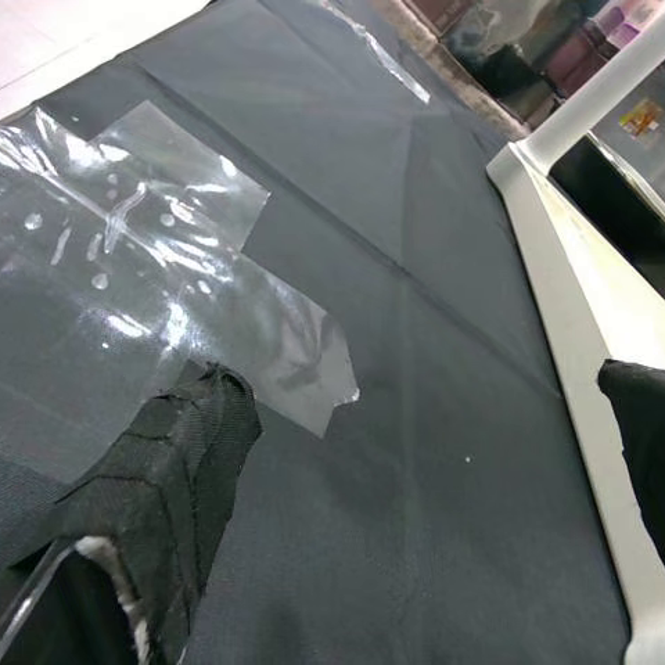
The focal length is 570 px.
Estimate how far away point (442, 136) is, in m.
0.504
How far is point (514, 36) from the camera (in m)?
1.059
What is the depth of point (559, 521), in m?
0.246
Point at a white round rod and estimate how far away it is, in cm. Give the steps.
Location: (560, 123)
Edge pixels: (606, 62), (632, 89)
Size in pixels = √((632 - 606)² + (89 - 62)²) = 37 px
Actual size ≈ 3.8 cm
Distance = focal length × actual size / size in pixels = 570 × 3.8 / 37 = 58.5 cm
